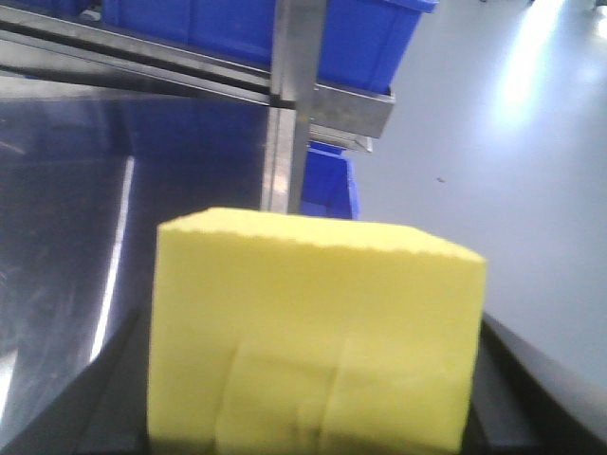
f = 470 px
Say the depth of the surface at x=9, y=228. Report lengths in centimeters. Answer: 41.2
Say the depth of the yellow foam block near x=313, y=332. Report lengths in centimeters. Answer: 7.7
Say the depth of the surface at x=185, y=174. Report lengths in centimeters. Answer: 51.3
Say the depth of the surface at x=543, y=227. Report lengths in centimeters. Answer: 231.4
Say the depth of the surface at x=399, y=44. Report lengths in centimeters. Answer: 70.8
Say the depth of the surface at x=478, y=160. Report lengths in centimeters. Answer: 272.6
